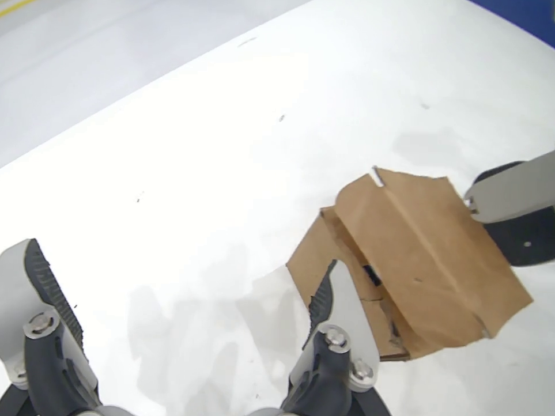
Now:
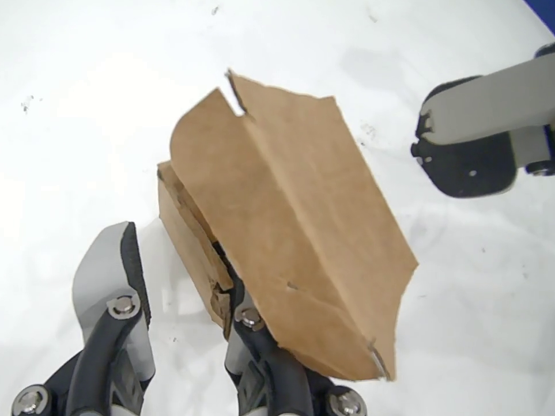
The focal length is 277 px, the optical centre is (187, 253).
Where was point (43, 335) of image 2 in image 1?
[144, 381]
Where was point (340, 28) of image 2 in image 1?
[393, 117]
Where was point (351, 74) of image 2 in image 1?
[409, 154]
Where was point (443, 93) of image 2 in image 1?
[485, 181]
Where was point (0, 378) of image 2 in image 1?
out of view
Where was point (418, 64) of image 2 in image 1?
[474, 139]
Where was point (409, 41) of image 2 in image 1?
[462, 119]
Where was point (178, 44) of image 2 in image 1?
[252, 145]
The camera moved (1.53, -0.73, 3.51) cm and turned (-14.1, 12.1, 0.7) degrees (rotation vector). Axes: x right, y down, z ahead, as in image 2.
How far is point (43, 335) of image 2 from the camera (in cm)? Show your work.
In image 1: (144, 381)
Lens distortion: small
Corrected for the turn = (144, 381) rotated by (14.1, -12.1, -0.7) degrees = (88, 311)
Shift in x = 88 − 43 = 45 px
Pixels from centre = 88 − 187 = -99 px
Depth = (focal length × move right − pixels from centre × move ahead) / shift = (277 × 1.53 − (-99) × 3.51) / 45 = (423.81 − (-347.49)) / 45 = 771.3 / 45 = 17.1 cm
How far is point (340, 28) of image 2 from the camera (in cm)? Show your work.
In image 1: (393, 117)
Lens distortion: too large to triangulate
Depth ≈ 24.2 cm
